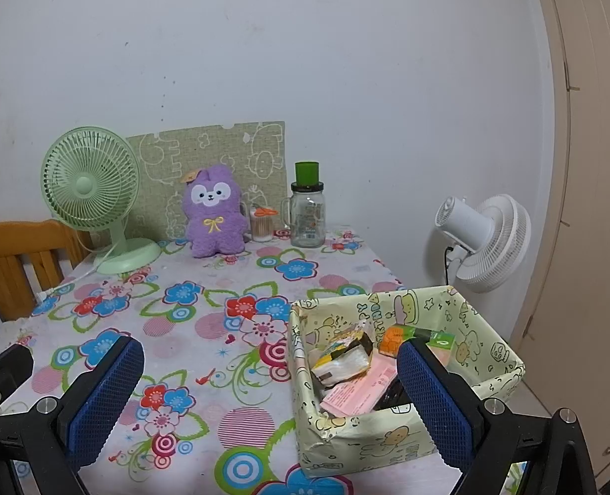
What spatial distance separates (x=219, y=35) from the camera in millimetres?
605

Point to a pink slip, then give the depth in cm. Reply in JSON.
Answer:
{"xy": [364, 391], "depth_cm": 24.7}

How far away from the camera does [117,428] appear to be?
0.24 m

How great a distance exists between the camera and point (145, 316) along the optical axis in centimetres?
44.6

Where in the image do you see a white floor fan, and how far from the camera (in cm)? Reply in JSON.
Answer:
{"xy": [488, 240], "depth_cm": 73.1}

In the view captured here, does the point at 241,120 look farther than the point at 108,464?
Yes

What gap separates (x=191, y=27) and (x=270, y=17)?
198mm

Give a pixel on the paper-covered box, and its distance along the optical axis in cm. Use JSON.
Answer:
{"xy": [394, 440], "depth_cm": 18.5}

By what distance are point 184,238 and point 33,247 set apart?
1.625 feet

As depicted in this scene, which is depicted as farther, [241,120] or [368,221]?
[368,221]

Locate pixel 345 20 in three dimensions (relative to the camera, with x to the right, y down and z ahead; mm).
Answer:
(127, -598, 644)

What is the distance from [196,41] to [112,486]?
856mm

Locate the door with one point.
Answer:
(609, 160)

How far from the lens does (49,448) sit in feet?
0.13

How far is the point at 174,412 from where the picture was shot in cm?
27.8

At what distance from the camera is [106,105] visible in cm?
60.2

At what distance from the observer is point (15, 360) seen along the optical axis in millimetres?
88

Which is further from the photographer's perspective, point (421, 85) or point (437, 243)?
point (437, 243)

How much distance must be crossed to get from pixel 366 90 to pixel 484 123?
1.437ft

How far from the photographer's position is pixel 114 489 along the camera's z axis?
0.17 meters

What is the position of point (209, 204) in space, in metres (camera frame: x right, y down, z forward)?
(-0.212, -0.096, 0.654)
